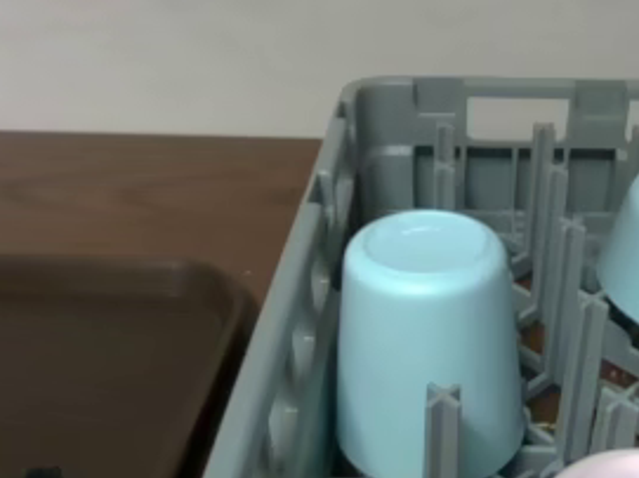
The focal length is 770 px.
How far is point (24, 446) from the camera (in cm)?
32.5
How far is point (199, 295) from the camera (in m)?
0.421
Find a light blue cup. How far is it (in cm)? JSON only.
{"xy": [427, 307], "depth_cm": 24.9}
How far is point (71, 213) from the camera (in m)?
0.508
